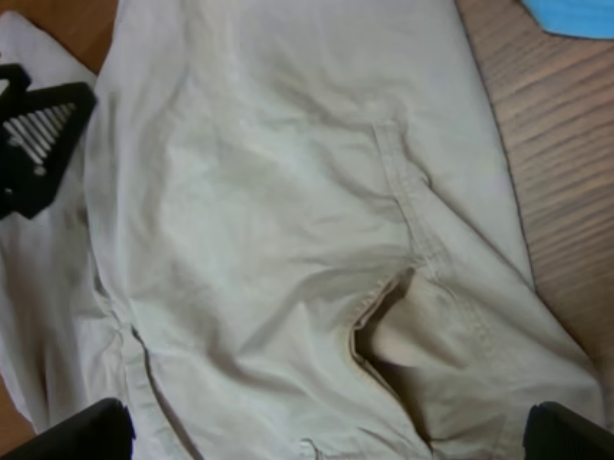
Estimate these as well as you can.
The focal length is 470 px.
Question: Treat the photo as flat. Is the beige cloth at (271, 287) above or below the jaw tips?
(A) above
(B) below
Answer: (A) above

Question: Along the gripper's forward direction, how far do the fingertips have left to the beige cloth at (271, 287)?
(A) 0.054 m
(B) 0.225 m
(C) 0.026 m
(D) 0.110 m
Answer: (B) 0.225 m

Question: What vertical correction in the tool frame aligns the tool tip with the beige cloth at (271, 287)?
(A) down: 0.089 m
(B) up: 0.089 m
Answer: (A) down: 0.089 m

